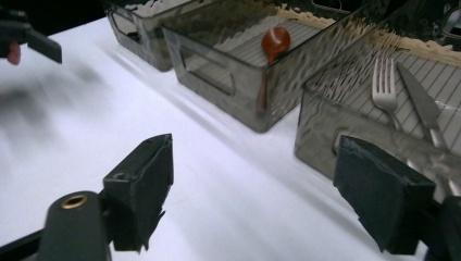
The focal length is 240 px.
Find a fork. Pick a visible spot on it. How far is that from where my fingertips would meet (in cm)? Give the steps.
Where the fingertips would meet: at (248, 144), depth ≈ 11.2 cm
Fork: at (385, 95), depth ≈ 25.6 cm
Ahead = object depth − fingertip depth = 25.6 − 11.2 = 14.4 cm
Right of the fingertips ≈ 16.0 cm
Down from the fingertips ≈ -4.5 cm
Distance = √(ahead² + right² + down²) = √(14.4² + 16.0² + (-4.5)²) = 22.0 cm
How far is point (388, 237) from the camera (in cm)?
6.8
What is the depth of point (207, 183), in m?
0.206
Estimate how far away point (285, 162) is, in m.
0.212
